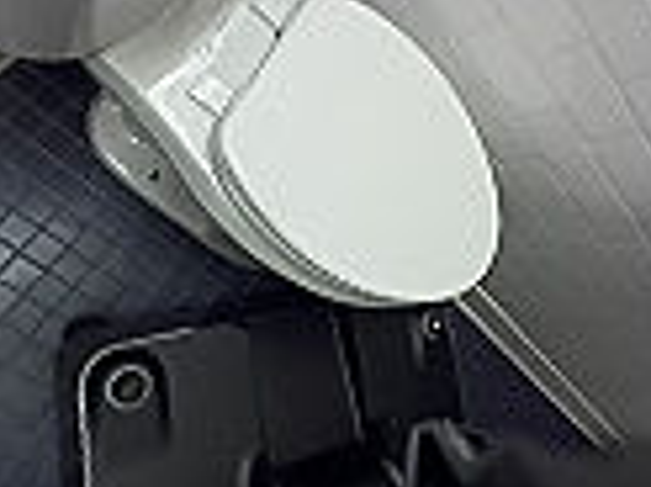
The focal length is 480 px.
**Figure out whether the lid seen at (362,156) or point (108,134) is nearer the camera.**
lid seen at (362,156)

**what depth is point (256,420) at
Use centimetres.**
71.0

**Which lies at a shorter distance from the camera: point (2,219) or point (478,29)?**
point (478,29)

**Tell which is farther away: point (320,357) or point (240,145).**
point (320,357)

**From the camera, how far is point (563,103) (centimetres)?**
64.1

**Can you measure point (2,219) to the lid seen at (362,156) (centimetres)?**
62.4

